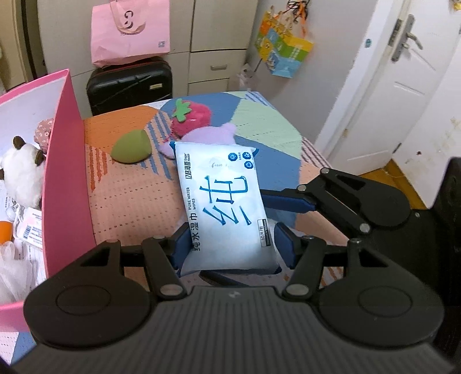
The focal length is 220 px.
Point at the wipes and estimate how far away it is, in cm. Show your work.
Location: (222, 207)
Endpoints: (186, 210), (263, 204)
Size in pixels = √((263 - 186)² + (210 - 204)²) = 77 px
Actual size ≈ 5.9 cm
Distance from the camera = focal length · actual size / size in pixels = 220 · 5.9 / 77 = 16.9 cm
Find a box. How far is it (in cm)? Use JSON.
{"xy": [68, 161], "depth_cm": 16.7}
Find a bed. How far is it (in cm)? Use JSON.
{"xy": [138, 201], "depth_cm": 22.9}
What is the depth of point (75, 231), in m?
0.136
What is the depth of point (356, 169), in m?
1.196
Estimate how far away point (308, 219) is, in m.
0.252
